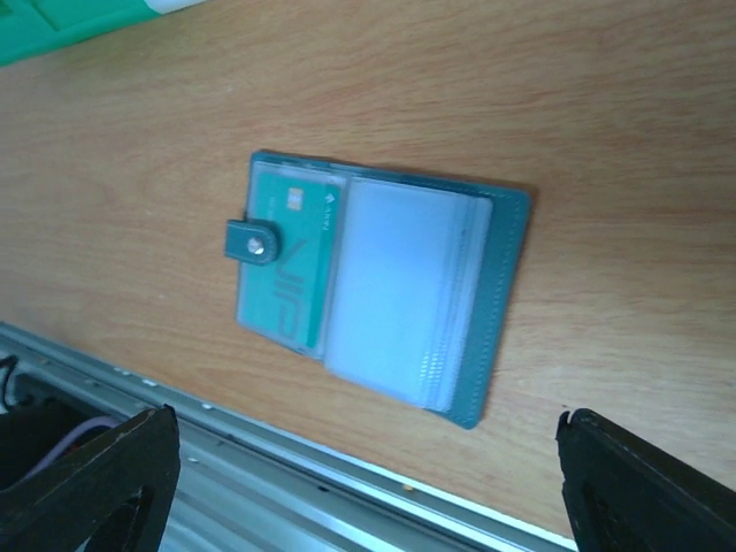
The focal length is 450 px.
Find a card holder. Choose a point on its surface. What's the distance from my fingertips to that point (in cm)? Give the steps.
Where the fingertips would meet: pixel (367, 433), depth ≈ 9.5 cm
Card holder: pixel (384, 276), depth ≈ 20.7 cm
Ahead = object depth - fingertip depth = 20.7 - 9.5 = 11.2 cm
Right of the fingertips ≈ 0.8 cm
Down from the fingertips ≈ -3.2 cm
Distance = √(ahead² + right² + down²) = √(11.2² + 0.8² + (-3.2)²) = 11.7 cm
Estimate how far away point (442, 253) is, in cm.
19.0
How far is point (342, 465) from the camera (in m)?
0.260
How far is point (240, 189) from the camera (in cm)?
27.0
